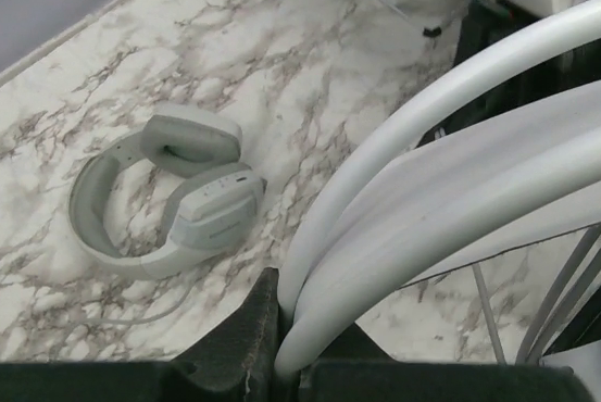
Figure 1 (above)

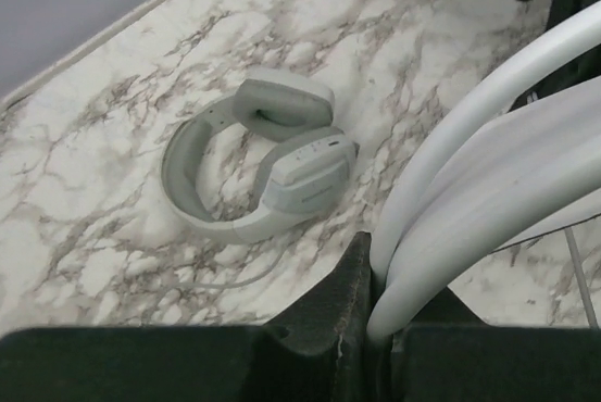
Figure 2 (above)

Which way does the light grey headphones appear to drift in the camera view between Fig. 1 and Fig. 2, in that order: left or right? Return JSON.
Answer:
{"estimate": "right"}
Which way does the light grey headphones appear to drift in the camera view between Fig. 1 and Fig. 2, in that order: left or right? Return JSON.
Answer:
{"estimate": "right"}
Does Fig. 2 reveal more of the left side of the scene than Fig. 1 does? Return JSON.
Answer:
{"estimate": "yes"}
